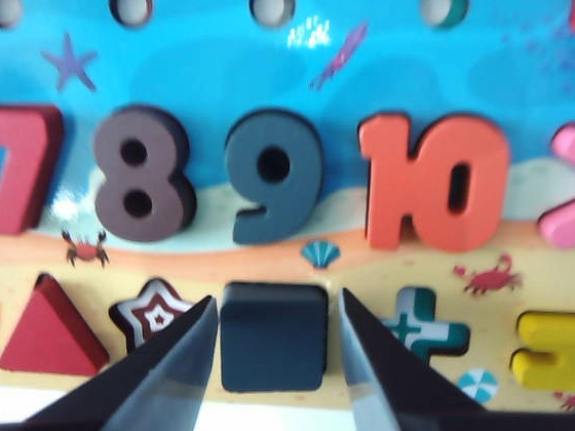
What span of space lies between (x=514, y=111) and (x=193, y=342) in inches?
3.92

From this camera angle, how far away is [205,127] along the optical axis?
132 millimetres

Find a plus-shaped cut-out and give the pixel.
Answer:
[423,322]

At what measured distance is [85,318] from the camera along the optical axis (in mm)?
155

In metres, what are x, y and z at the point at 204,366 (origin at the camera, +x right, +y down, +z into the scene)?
(-0.021, 0.038, 0.117)

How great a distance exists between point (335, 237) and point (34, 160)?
0.09 metres

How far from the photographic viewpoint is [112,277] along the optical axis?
149 millimetres

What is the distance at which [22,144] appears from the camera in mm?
132

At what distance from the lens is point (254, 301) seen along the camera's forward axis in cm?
13.6

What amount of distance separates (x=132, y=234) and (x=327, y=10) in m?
0.08

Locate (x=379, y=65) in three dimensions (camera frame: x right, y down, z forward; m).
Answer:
(0.024, -0.039, 0.122)

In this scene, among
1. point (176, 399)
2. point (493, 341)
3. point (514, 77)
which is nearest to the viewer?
point (176, 399)

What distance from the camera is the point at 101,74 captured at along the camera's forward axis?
0.430 feet

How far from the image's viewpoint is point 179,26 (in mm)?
125

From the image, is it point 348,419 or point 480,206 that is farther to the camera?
point 348,419

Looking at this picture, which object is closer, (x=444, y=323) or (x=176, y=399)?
(x=176, y=399)

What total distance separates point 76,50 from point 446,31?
9.8 centimetres

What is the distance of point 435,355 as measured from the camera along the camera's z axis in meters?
0.14
